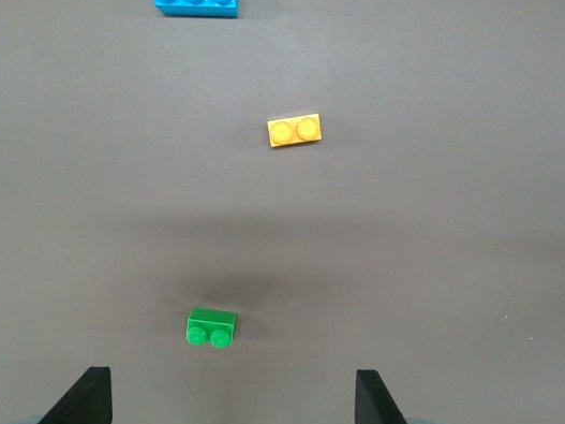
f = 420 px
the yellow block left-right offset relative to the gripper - Right by 0.051 m
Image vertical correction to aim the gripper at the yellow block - Up
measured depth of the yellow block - 0.512 m
